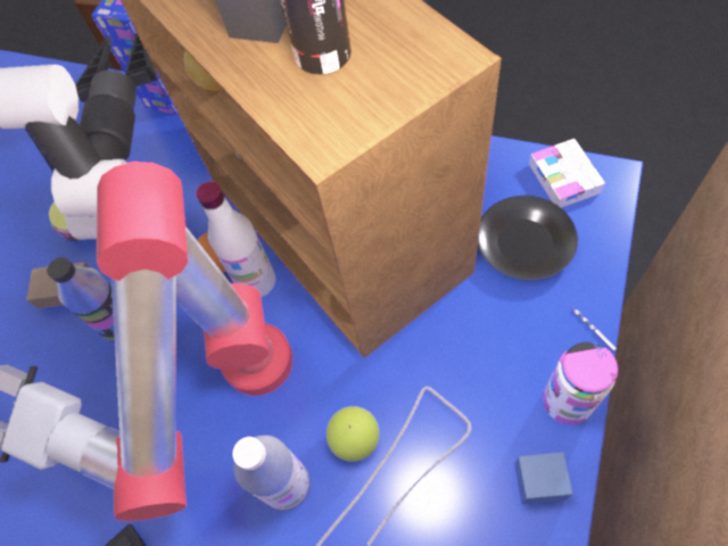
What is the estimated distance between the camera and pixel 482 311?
2.918ft

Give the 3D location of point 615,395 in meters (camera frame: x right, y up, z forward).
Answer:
(0.510, -0.247, 1.265)

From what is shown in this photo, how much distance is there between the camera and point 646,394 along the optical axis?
103.1cm

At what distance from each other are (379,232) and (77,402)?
16.20 inches

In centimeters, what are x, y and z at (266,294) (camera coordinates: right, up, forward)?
(-14.5, -3.1, 93.6)

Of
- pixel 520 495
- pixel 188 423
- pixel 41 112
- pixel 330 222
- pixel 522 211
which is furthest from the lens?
pixel 522 211

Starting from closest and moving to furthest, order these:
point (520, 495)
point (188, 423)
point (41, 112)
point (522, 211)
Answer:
1. point (41, 112)
2. point (520, 495)
3. point (188, 423)
4. point (522, 211)

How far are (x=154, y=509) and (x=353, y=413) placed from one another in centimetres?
25.0

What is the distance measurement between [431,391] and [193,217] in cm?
47.7

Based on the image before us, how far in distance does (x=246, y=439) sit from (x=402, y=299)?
0.277 metres

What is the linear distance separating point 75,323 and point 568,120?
5.712 ft

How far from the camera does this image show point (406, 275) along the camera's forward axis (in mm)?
765

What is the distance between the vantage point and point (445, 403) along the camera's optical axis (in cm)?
82.8

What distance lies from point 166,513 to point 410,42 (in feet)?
1.853

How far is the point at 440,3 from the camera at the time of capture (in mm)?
2457

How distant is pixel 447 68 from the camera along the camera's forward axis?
0.561 m

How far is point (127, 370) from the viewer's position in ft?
1.969

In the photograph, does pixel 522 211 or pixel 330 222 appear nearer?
pixel 330 222

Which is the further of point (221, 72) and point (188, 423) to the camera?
point (188, 423)

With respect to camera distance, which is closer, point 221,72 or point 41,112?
point 221,72

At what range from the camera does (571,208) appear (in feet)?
3.133

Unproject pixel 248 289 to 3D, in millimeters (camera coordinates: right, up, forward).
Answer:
(-142, -20, 768)

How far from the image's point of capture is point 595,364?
69.6cm
